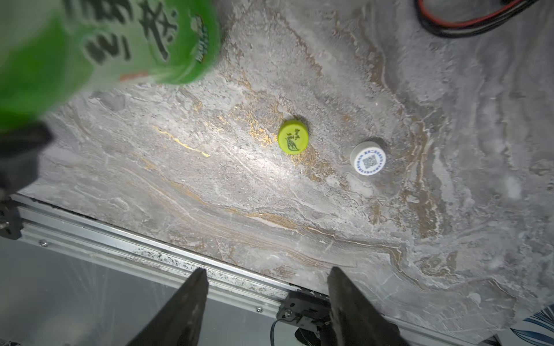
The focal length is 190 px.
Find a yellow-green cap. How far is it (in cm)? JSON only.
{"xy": [293, 140], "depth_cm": 18.5}
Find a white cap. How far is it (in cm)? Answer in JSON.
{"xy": [369, 161], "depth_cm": 18.9}
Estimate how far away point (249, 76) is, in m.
0.174
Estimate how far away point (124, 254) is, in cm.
29.6
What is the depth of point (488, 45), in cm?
15.2
